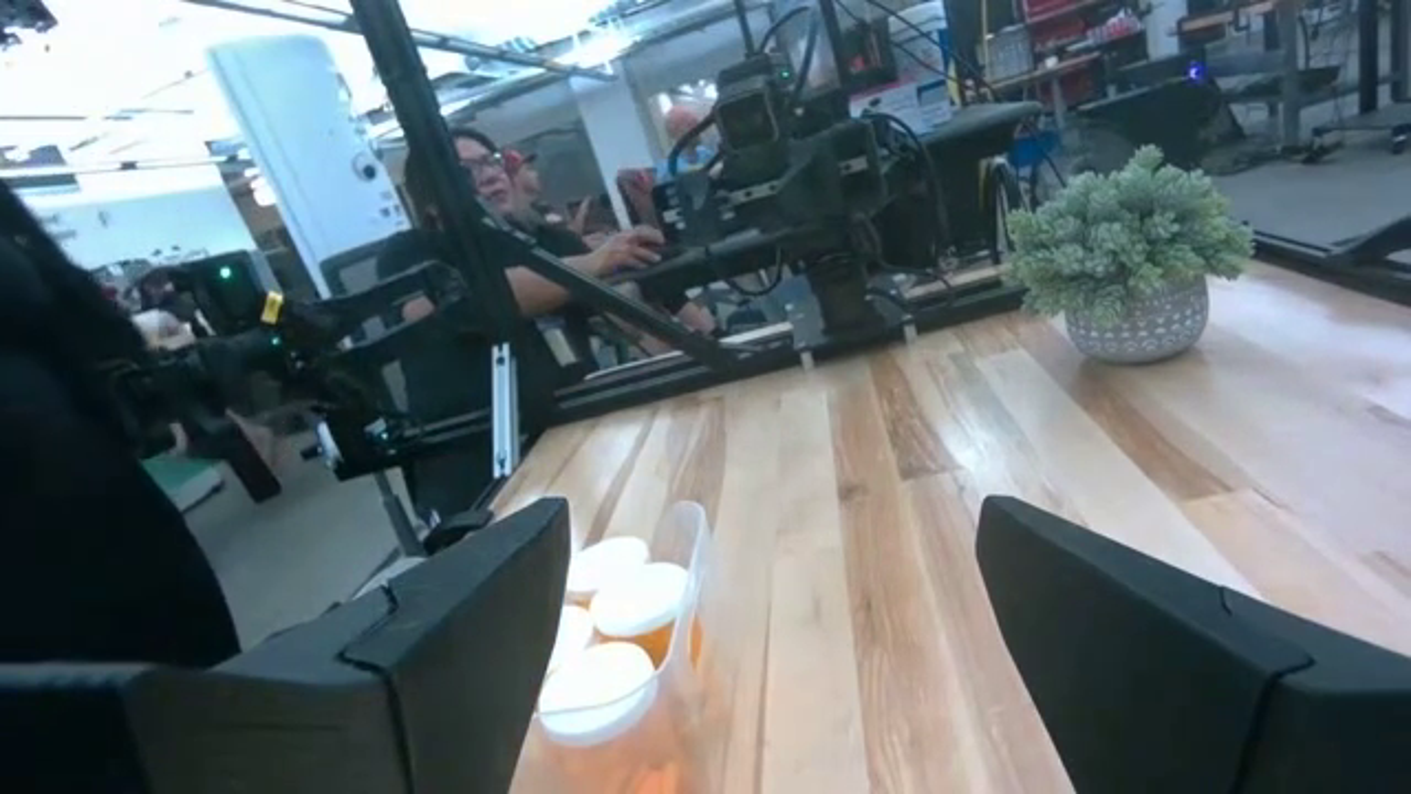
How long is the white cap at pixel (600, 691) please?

I'd guess 0.048 meters.

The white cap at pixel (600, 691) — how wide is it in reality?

The white cap at pixel (600, 691): about 0.033 meters.

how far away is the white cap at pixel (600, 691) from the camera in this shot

The camera is 0.266 meters from the white cap at pixel (600, 691).

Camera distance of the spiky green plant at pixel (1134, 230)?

That's 0.451 meters.

